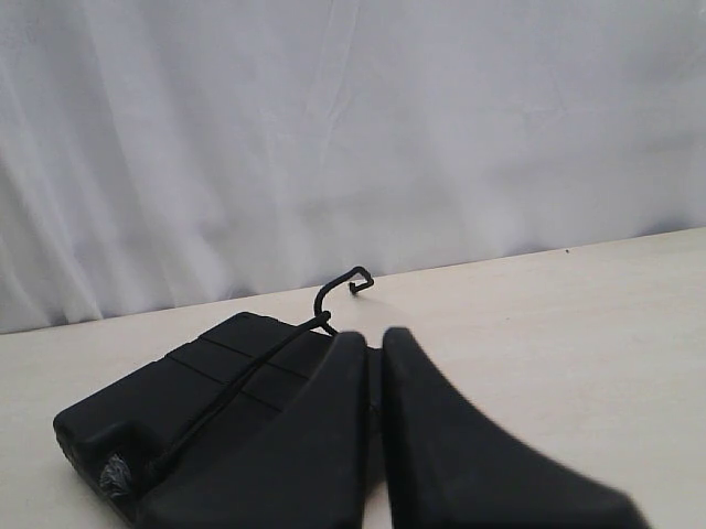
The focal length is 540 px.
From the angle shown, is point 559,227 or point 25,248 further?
point 25,248

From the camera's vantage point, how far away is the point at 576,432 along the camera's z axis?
0.411 metres

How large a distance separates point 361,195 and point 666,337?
386mm

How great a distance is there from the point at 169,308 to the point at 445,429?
2.638ft

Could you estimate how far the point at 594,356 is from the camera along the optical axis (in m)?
0.491

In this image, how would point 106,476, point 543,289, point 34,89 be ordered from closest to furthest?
point 106,476, point 543,289, point 34,89

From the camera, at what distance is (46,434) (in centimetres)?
56.3

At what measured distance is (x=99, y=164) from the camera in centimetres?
75.6

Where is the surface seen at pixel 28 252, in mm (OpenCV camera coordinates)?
(-479, 16, 812)

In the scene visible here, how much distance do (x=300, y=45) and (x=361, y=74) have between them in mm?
82

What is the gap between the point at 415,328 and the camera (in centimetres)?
60.4

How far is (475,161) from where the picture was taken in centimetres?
68.9

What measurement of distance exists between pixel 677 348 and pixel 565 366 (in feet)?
0.313

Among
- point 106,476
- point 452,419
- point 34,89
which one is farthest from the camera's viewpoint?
point 34,89

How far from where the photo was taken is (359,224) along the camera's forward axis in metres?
0.741

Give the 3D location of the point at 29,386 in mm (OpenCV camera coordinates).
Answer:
(-398, 178, 677)

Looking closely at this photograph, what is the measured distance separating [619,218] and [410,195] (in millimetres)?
264

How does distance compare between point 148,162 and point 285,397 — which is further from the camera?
point 148,162

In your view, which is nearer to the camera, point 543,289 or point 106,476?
point 106,476

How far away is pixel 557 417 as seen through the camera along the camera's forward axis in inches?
16.91

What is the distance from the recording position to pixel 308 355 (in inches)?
18.53

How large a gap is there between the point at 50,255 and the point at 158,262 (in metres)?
0.161

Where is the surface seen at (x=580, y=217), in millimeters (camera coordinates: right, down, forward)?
(293, -32, 701)
